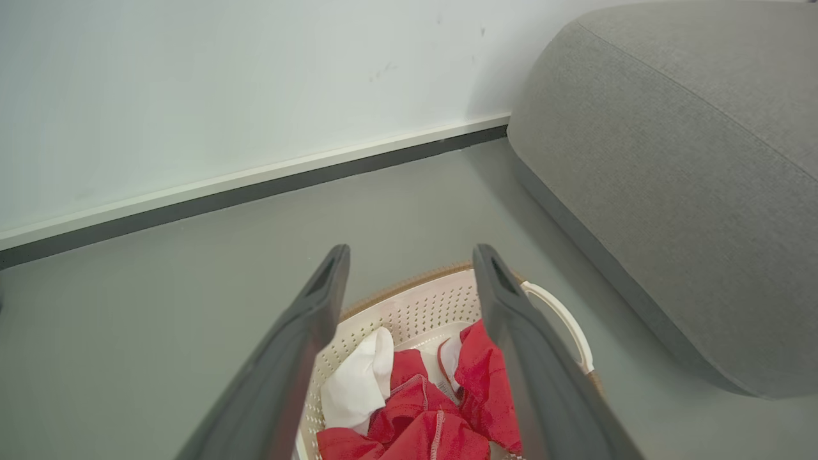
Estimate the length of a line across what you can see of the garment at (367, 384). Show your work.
Physical span ~ 6.4 cm
Opposite edges: (339, 366), (386, 397)
Span in the image = sqrt((386 - 339)**2 + (397 - 366)**2) = 56 px
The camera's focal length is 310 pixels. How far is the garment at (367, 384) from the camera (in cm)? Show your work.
Depth = focal length * physical span / span in the image = 310 * 6.4 / 56 = 35.4 cm
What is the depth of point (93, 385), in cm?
38.1
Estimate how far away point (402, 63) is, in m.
0.503
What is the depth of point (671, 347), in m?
0.425
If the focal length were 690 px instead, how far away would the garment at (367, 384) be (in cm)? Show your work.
Depth = focal length * physical span / span in the image = 690 * 6.4 / 56 = 78.9 cm
